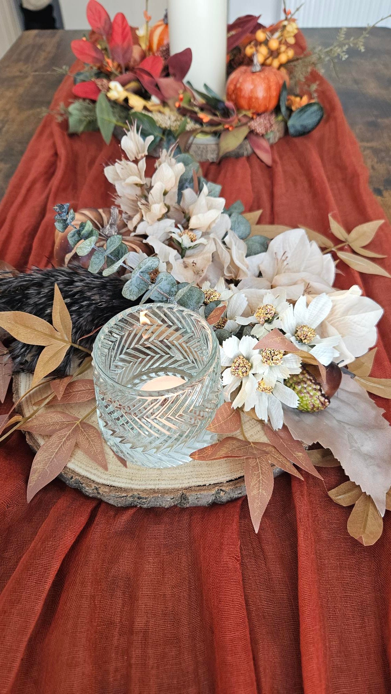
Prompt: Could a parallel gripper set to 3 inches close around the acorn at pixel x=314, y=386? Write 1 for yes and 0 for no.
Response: 1

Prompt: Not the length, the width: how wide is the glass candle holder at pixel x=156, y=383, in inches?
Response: 3.3 inches.

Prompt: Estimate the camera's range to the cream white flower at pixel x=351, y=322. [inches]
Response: 20.1 inches.

